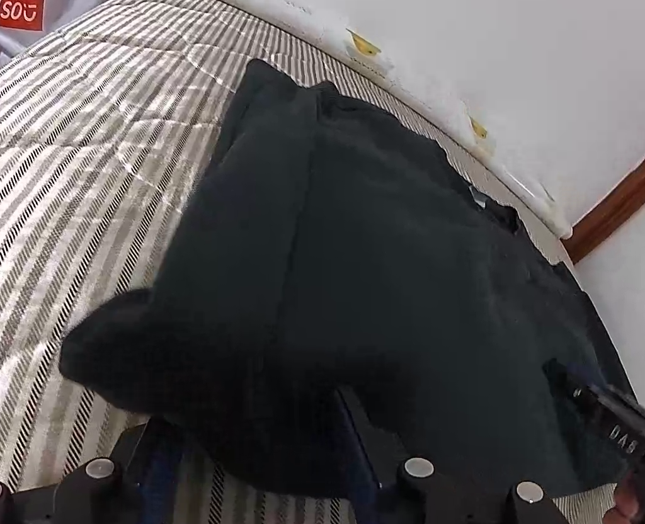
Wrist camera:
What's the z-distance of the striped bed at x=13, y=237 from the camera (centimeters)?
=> 10.3
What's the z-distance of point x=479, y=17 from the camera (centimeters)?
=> 46.8
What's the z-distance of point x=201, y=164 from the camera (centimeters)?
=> 18.7
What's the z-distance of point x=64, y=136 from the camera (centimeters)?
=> 14.5
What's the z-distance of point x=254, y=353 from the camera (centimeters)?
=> 10.1
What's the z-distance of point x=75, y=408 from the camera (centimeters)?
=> 8.8
